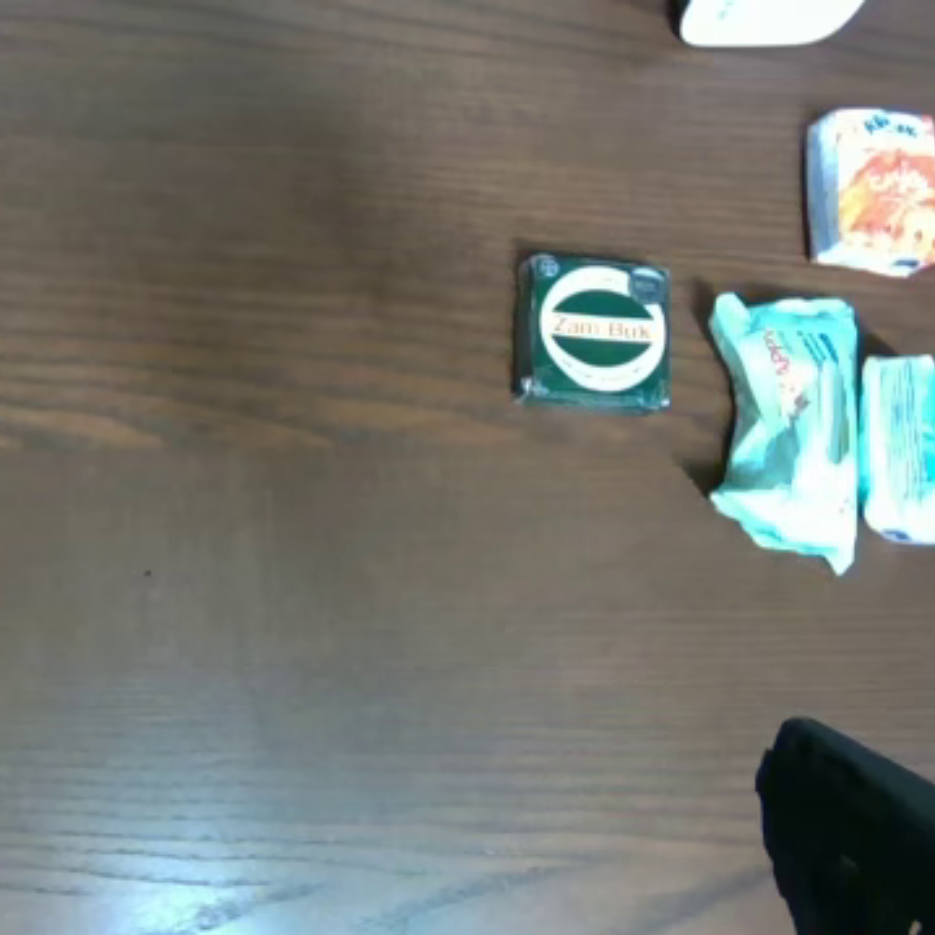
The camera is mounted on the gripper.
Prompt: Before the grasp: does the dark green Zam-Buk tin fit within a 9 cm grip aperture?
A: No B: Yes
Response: B: Yes

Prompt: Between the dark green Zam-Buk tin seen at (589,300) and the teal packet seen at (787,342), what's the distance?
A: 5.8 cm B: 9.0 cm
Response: B: 9.0 cm

